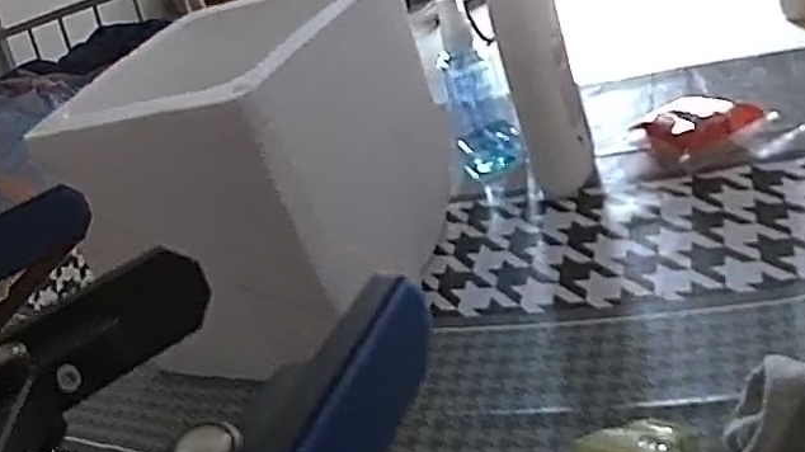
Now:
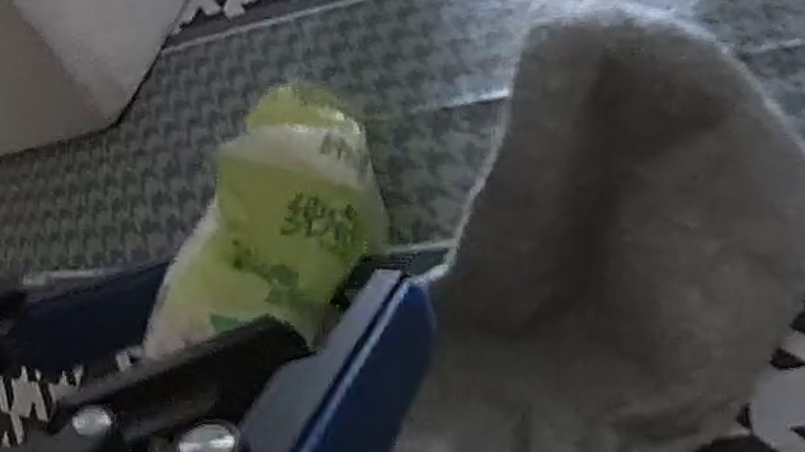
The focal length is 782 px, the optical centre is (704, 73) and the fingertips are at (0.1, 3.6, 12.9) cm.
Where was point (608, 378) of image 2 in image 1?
out of view
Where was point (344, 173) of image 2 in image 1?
out of view
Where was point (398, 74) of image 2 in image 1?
[624, 380]
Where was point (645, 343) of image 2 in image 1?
out of view
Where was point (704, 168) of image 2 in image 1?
out of view
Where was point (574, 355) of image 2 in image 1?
out of view
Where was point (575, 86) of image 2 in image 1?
[791, 408]
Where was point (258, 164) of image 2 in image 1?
[601, 450]
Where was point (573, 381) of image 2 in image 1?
out of view
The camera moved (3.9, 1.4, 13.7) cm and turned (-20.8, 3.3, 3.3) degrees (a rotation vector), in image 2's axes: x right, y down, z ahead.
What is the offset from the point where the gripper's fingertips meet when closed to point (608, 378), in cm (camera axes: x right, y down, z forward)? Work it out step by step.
In image 1: out of view, so can't triangulate
Estimated depth: about 12.9 cm
Right of the camera: about -1.7 cm
Down from the camera: about 5.4 cm
From the fingertips = (right, down, depth) - fingertips = (-1.7, 5.4, 12.9) - (0.1, 3.6, 12.9) = (-1.8, 1.8, 0.0) cm
If I closed now, would that point be between the fingertips? maybe
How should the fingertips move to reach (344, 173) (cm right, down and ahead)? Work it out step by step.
In image 1: out of view, so can't triangulate
Estimated depth: about 15.3 cm
Right of the camera: about -7.7 cm
Down from the camera: about 2.1 cm
From the fingertips = (right, down, depth) - fingertips = (-7.7, 2.1, 15.3) - (0.1, 3.6, 12.9) = (-7.8, -1.5, 2.4) cm
If I closed now, would that point be between the fingertips? no
